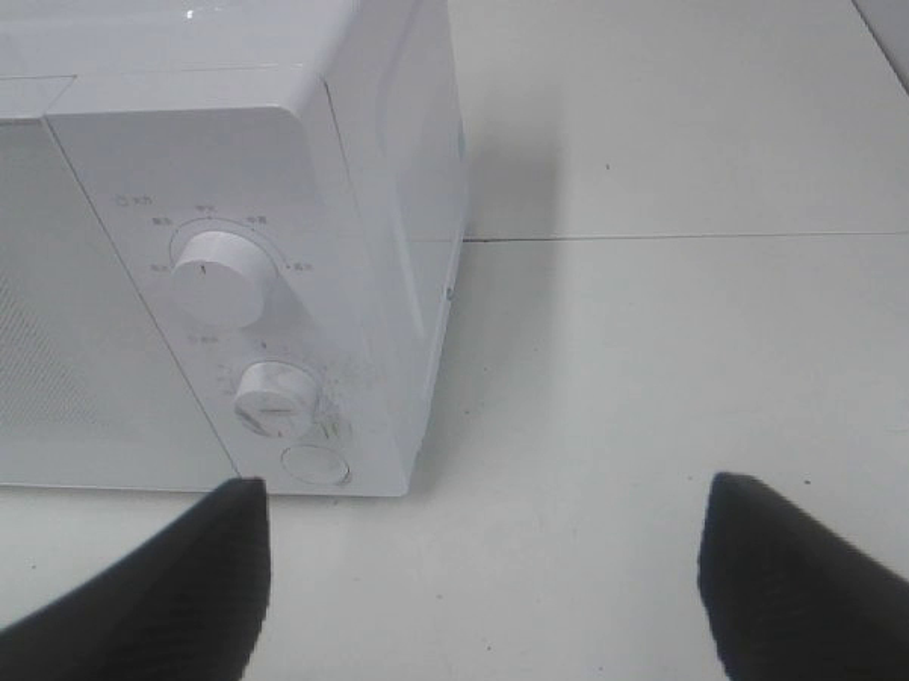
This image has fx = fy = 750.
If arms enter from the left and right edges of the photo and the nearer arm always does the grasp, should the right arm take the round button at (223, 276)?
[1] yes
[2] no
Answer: [2] no
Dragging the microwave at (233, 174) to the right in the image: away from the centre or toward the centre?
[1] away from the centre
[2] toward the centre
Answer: [2] toward the centre
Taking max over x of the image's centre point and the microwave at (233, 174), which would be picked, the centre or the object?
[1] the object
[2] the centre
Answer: [2] the centre
